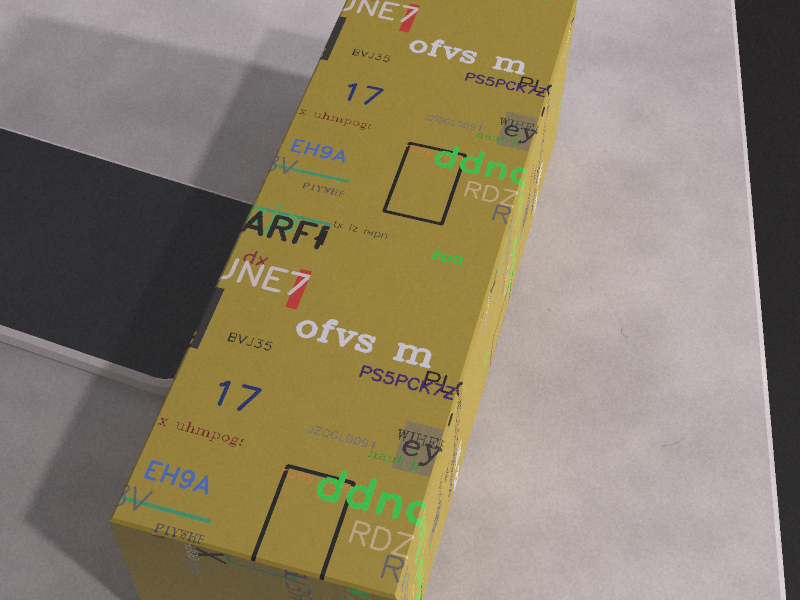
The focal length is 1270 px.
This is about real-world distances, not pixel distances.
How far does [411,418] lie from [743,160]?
193mm

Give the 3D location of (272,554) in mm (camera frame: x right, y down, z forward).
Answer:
(-28, 57, 283)

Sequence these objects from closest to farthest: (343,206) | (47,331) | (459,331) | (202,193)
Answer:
(459,331) < (343,206) < (47,331) < (202,193)

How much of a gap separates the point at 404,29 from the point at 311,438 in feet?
0.465

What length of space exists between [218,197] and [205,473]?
14.3 cm

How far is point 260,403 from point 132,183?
141 mm

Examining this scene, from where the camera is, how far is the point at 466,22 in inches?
15.08

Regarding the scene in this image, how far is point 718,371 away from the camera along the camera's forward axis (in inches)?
15.29

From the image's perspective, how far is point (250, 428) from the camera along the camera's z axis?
0.302 metres

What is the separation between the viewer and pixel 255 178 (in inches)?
17.00

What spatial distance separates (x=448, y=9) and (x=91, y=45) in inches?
6.02

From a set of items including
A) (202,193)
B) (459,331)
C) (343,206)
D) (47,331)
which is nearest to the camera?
(459,331)

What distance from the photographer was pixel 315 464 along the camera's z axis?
296mm

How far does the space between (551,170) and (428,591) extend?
0.159 metres

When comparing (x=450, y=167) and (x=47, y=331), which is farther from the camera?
(x=47, y=331)

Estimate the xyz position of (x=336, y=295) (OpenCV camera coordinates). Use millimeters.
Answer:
(-16, -1, 324)

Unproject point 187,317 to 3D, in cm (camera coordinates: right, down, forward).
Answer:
(-6.5, 0.5, 38.8)

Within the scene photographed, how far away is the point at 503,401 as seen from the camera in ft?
1.252

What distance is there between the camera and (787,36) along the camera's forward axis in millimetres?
1430

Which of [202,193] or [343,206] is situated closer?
[343,206]

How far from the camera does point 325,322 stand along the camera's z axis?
1.048 ft

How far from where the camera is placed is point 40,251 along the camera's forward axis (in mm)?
403
